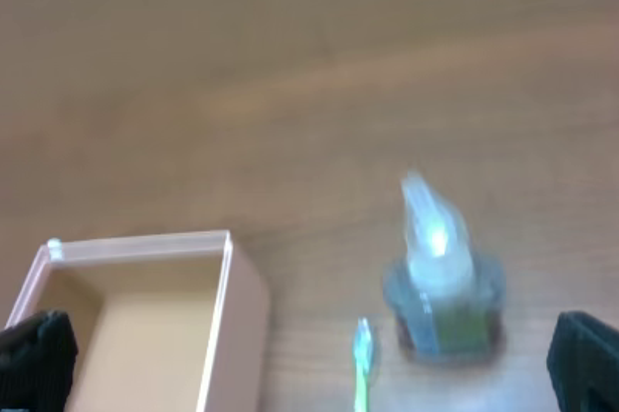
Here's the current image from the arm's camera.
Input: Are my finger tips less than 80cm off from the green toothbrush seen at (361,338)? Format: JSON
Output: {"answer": true}
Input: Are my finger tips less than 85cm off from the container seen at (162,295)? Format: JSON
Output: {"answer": true}
